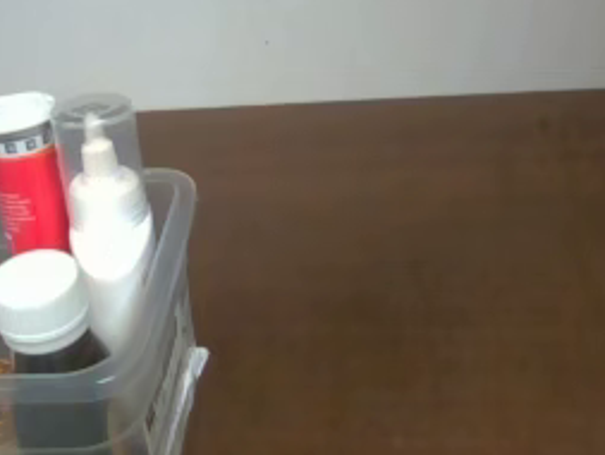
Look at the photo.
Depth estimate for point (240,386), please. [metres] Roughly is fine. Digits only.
0.36

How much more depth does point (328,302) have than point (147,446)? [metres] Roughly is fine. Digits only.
0.14

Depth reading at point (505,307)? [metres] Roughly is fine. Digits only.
0.39

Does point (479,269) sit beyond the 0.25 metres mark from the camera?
Yes

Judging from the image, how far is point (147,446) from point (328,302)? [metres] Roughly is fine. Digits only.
0.16

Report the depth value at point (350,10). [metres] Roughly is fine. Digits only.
0.60

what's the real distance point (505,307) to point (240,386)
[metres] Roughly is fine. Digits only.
0.14

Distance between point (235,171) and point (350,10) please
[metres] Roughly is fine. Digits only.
0.16

